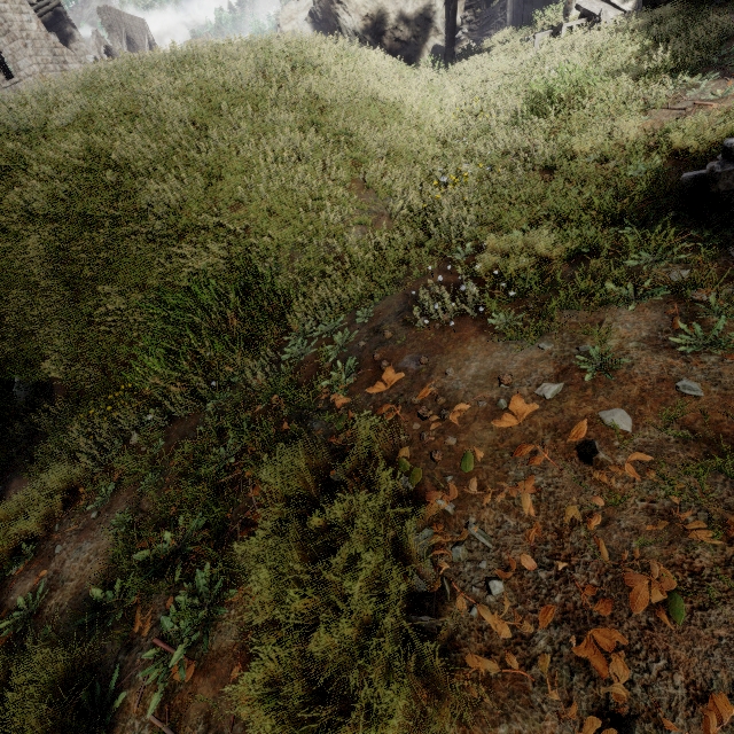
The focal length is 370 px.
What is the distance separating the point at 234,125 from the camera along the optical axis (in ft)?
13.7

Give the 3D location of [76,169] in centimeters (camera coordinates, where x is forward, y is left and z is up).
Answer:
(422, 335, 228)

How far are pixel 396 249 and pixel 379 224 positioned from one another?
667 millimetres

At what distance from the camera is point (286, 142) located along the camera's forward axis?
397cm

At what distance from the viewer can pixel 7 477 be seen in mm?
3744

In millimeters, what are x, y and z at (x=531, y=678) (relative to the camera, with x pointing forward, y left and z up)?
(1097, -492, -930)

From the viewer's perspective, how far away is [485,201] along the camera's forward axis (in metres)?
3.43

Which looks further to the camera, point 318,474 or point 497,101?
point 497,101

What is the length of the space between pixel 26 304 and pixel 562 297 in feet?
20.3

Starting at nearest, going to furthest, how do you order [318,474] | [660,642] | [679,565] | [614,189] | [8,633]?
[660,642] → [679,565] → [318,474] → [8,633] → [614,189]

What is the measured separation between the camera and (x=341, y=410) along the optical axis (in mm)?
2287

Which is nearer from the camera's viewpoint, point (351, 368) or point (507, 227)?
point (351, 368)

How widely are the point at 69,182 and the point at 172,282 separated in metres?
1.79

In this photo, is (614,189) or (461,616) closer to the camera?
(461,616)

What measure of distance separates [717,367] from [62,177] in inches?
237

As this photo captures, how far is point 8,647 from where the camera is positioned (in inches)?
83.5

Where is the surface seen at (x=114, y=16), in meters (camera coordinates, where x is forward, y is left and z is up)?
(30.00, 20.67, 28.64)

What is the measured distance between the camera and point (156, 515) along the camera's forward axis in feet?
7.45

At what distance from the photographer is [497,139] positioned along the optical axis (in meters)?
4.54

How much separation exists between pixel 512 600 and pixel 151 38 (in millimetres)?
50835

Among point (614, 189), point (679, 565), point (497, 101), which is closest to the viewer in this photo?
point (679, 565)

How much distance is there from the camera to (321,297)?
3348 mm

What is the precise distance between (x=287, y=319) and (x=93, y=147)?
129 inches
